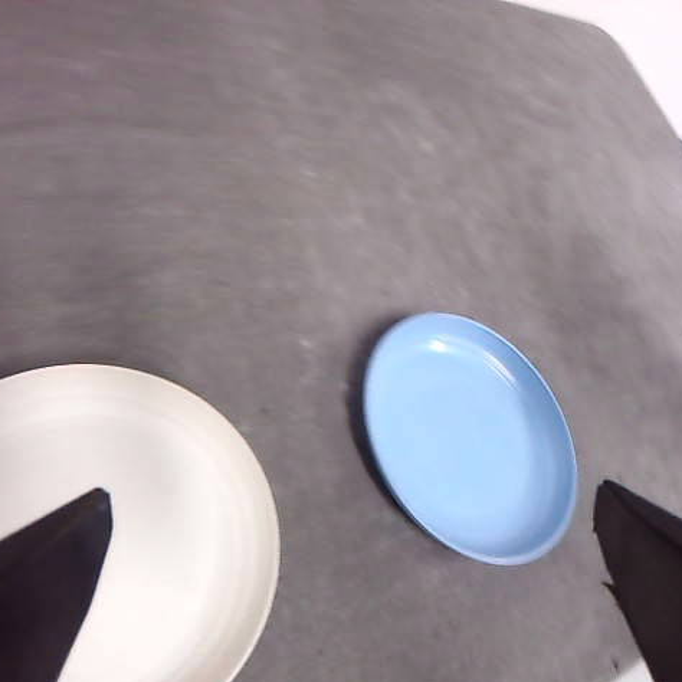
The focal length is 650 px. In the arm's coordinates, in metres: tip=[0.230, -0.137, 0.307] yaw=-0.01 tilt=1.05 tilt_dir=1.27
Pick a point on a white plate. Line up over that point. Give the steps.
White plate: pixel (180, 607)
Going straight down, the gripper lands: below the picture
Error right in the picture: about 0.031 m
Error up in the picture: about 0.048 m
Picture right, in the arm's axes = (cos(yaw), sin(yaw)) = (cos(-0.01), sin(-0.01)) = (1.000, -0.010)
Picture up, in the arm's axes = (-sin(yaw), cos(yaw)) = (0.010, 1.000)
Move = error right * picture right + error up * picture up = 0.031 * (1.000, -0.010) + 0.048 * (0.010, 1.000) = (0.031, 0.048) m
Target = tip + move = (0.230, -0.137) + (0.031, 0.048) = (0.261, -0.089) m
Length of the move = sqrt(0.031^2 + 0.048^2) = 0.057 m
Lined up before the move (within 0.02 m)? 0.057 >= 0.02, so no
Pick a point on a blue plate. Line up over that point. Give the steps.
Blue plate: pixel (471, 442)
Going straight down, the gripper lands: below the picture
Error right in the picture: about 0.238 m
Error up in the picture: about 0.193 m
Picture right, in the arm's axes = (cos(yaw), sin(yaw)) = (cos(-0.01), sin(-0.01)) = (1.000, -0.010)
Picture up, in the arm's axes = (-sin(yaw), cos(yaw)) = (0.010, 1.000)
Move = error right * picture right + error up * picture up = 0.238 * (1.000, -0.010) + 0.193 * (0.010, 1.000) = (0.240, 0.191) m
Target = tip + move = (0.230, -0.137) + (0.240, 0.191) = (0.470, 0.054) m
Length of the move = sqrt(0.240^2 + 0.191^2) = 0.307 m
Lined up before the move (within 0.02 m)? 0.307 >= 0.02, so no
